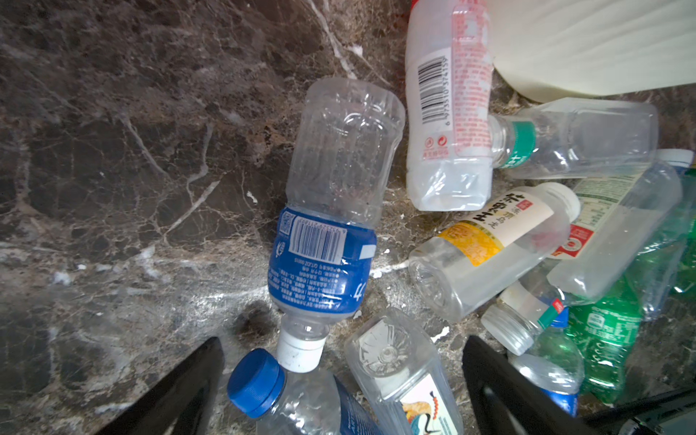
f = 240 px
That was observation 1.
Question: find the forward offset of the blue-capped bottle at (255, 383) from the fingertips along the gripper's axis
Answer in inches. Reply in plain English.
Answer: 0.9 inches ahead.

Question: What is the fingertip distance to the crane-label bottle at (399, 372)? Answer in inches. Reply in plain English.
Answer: Approximately 3.6 inches.

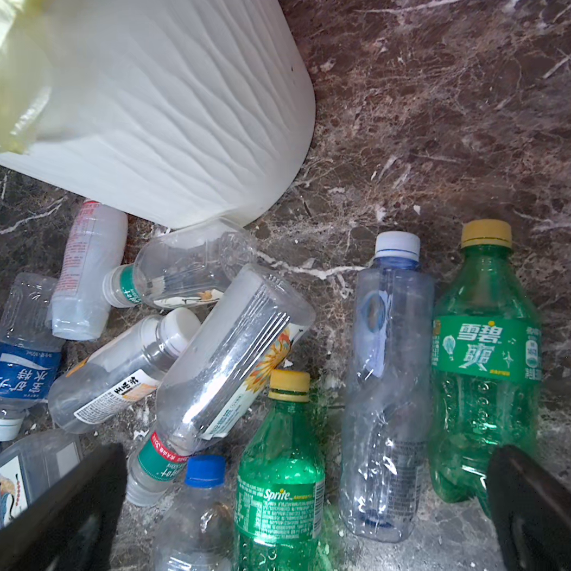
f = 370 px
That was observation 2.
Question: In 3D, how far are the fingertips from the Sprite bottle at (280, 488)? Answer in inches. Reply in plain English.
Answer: 6.6 inches away.

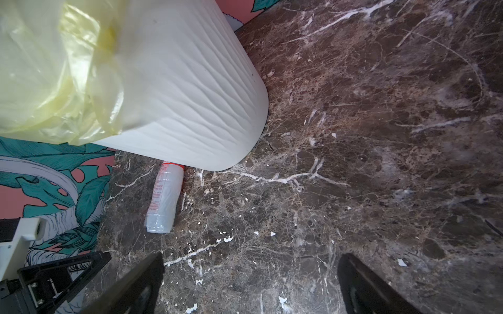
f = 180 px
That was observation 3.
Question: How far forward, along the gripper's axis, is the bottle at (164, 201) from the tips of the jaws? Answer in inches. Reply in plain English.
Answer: About 8.5 inches, forward only.

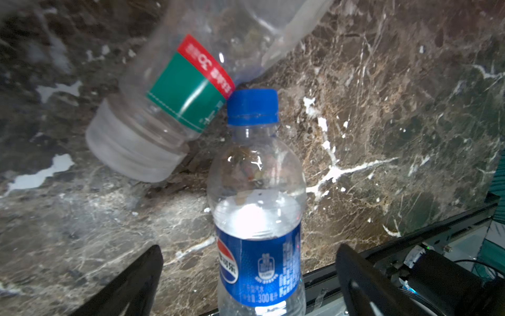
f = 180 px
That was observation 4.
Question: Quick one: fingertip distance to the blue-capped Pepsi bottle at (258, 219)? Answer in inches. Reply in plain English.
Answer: About 0.8 inches from the blue-capped Pepsi bottle at (258, 219).

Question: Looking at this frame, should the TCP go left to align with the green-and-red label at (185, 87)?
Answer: Yep

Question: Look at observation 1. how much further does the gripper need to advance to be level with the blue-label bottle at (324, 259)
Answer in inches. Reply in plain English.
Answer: 1.6 inches more.

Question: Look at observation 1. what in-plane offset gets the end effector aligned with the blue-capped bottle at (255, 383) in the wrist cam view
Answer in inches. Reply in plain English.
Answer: The offset is 2.0 inches left and 2.4 inches down.

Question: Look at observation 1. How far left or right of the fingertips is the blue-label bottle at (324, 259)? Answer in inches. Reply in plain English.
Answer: Something like 0.4 inches left.

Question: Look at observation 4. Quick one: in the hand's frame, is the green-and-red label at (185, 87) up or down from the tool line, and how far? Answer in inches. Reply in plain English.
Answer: Target offset 3.1 inches up.

